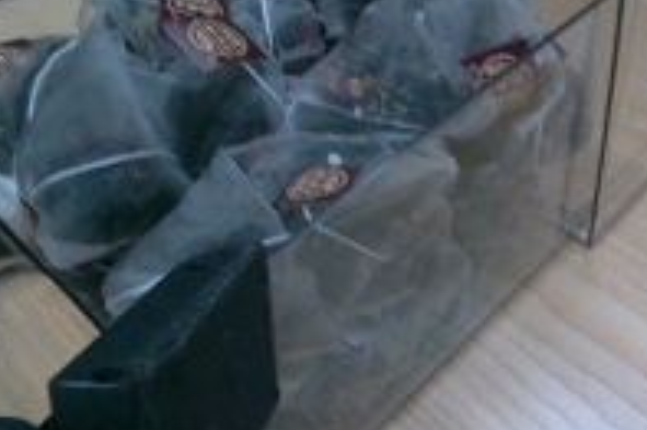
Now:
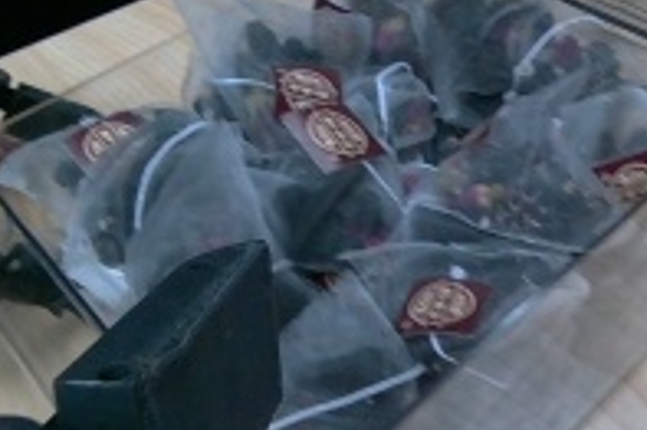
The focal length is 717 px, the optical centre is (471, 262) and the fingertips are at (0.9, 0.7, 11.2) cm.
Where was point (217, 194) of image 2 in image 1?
[101, 95]
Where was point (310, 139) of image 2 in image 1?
[190, 43]
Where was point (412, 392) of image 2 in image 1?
[287, 261]
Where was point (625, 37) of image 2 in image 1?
out of view
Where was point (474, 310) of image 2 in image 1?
[345, 185]
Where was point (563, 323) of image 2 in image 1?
[437, 201]
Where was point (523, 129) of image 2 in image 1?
[388, 22]
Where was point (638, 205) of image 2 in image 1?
[496, 83]
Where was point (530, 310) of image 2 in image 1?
[387, 171]
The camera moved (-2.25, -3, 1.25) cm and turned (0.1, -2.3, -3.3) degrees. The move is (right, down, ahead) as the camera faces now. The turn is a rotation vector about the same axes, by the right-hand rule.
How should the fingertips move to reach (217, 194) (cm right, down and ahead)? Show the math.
Same point in image 1: (101, 95)
Lens distortion: small
Corrected for the turn = (101, 95) rotated by (-0.1, 2.3, 3.3) degrees = (147, 80)
Parallax in y = 80 - 194 = -114 px
Pixels from centre = 80 - 262 = -182 px
Depth = (focal length · move down - pixels from centre · move ahead) / parallax = (717 · (-3) - (-182) · 1.25) / (-114) = (-2151 - (-227.5)) / (-114) = -1923.5 / (-114) = 16.9 cm
Right of the camera = (x - centre x) · depth / focal length = (217 - 471) · 16.9 / 717 = -6.0 cm
Down from the camera = (y - centre y) · depth / focal length = (194 - 262) · 16.9 / 717 = -1.6 cm
From the fingertips = (right, down, depth) - fingertips = (-6.0, -1.6, 16.9) - (0.9, 0.7, 11.2) = (-6.9, -2.3, 5.7) cm
Between the fingers? no
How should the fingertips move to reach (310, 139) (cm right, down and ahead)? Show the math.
Same point in image 1: (190, 43)
Lens distortion: small
Corrected for the turn = (190, 43) rotated by (-0.1, 2.3, 3.3) degrees = (236, 33)
Parallax in y = 33 - 139 = -106 px
Pixels from centre = 33 - 262 = -229 px
Depth = (focal length · move down - pixels from centre · move ahead) / parallax = (717 · (-3) - (-229) · 1.25) / (-106) = (-2151 - (-286.25)) / (-106) = -1864.75 / (-106) = 17.6 cm
Right of the camera = (x - centre x) · depth / focal length = (310 - 471) · 17.6 / 717 = -4.0 cm
Down from the camera = (y - centre y) · depth / focal length = (139 - 262) · 17.6 / 717 = -3.0 cm
From the fingertips = (right, down, depth) - fingertips = (-4.0, -3.0, 17.6) - (0.9, 0.7, 11.2) = (-4.9, -3.7, 6.4) cm
Between the fingers? no
